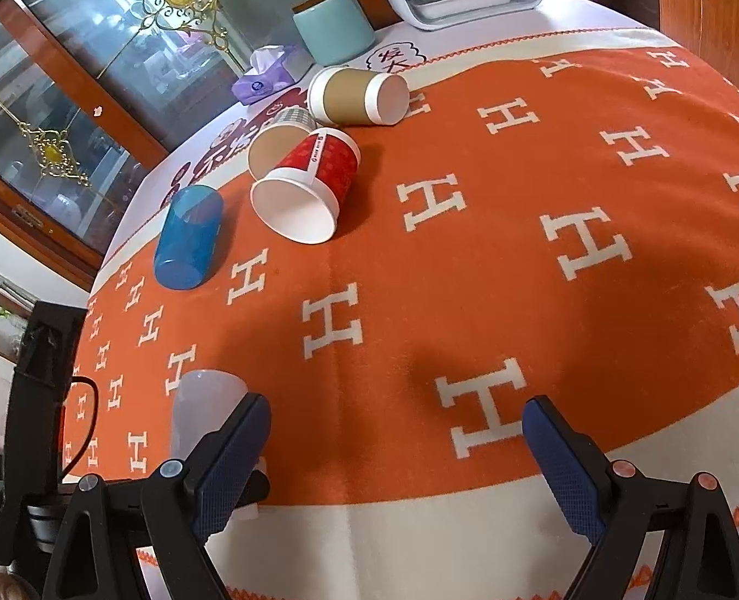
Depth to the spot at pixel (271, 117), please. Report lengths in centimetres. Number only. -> 47.9
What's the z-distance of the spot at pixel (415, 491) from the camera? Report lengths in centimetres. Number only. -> 15.8
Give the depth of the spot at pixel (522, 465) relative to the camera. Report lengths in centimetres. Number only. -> 14.1
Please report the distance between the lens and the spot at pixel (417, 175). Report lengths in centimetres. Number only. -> 25.9
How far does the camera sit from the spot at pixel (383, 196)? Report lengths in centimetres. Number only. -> 26.5
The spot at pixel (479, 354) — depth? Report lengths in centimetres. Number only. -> 17.7
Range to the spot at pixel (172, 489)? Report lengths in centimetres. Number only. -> 6.6
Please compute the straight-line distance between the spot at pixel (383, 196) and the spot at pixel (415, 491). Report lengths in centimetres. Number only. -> 21.6
